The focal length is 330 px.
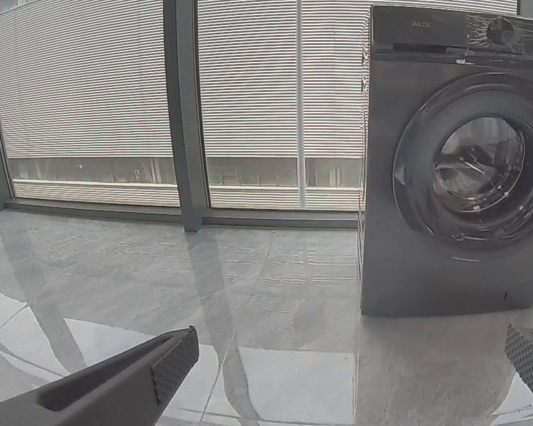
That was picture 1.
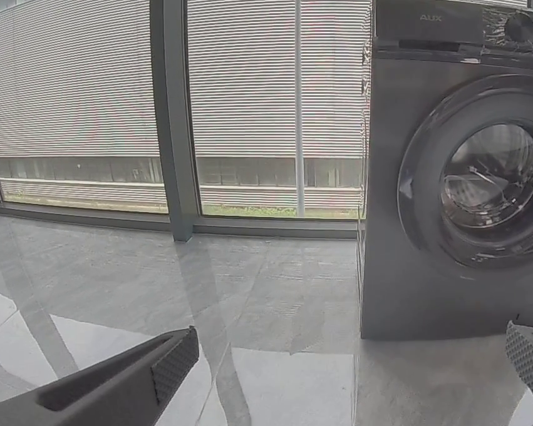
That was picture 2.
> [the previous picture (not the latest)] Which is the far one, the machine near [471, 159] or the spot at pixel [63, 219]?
My answer is the spot at pixel [63, 219].
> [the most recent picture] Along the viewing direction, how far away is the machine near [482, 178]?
Looks like 61.6 cm.
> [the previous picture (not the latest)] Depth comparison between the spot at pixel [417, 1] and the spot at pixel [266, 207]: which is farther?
The spot at pixel [266, 207] lies farther out.
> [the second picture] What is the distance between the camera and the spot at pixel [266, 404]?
It's about 71.2 cm away.
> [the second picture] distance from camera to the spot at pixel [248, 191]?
Roughly 147.8 cm from the viewpoint.
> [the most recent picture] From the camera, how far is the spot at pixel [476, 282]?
Maybe 68.5 cm.
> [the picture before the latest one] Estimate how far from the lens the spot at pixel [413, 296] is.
The camera is 84.6 cm from the spot at pixel [413, 296].
